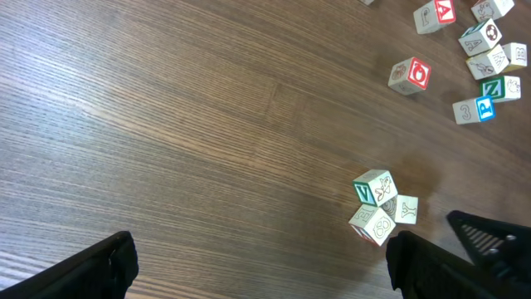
The green-faced cube at pixel (375,187) is approximately 4.0 centimeters in width.
From the lens, the green-faced cube at pixel (375,187) is about 28.3 centimeters away.
